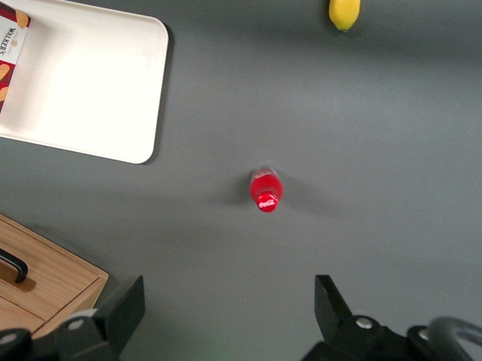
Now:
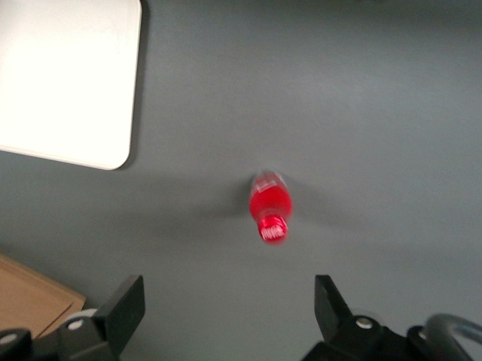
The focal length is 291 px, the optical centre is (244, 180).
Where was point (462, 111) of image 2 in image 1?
[417, 122]
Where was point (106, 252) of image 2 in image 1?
[129, 233]
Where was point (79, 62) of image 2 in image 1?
[116, 77]
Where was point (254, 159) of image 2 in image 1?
[253, 157]
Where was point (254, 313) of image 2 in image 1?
[251, 288]
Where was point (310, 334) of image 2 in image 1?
[298, 306]
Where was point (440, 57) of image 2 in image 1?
[398, 80]
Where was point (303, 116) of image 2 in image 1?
[293, 124]
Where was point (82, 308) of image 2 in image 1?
[105, 283]
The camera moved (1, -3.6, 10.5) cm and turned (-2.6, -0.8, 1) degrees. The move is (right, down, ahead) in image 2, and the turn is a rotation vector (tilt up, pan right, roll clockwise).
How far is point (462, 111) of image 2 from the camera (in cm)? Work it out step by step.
In image 1: (417, 122)
Lens distortion: small
With the camera's turn undone = (417, 122) rotated by (2.6, 0.8, -1) degrees = (423, 104)
Parallax in x = 423 - 462 = -39 px
Pixels from centre = 423 - 244 = 179 px
Depth = (focal length · move right - pixels from centre · move ahead) / parallax = (291 · 1 - 179 · 10.5) / (-39) = (291 - 1879.5) / (-39) = -1588.5 / (-39) = 40.7 cm
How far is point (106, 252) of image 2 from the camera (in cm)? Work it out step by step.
In image 1: (129, 233)
Lens distortion: small
With the camera's turn undone = (129, 233) rotated by (2.6, 0.8, -1) degrees = (135, 221)
Parallax in y = 221 - 252 = -31 px
Pixels from centre = 221 - 180 = 41 px
Depth = (focal length · move down - pixels from centre · move ahead) / parallax = (291 · (-3.6) - 41 · 10.5) / (-31) = (-1047.6 - 430.5) / (-31) = -1478.1 / (-31) = 47.7 cm
